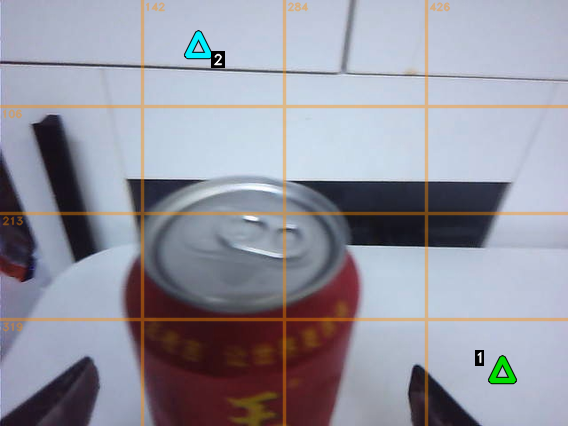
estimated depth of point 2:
213 mm.
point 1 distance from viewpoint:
213 mm.
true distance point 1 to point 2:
234 mm.
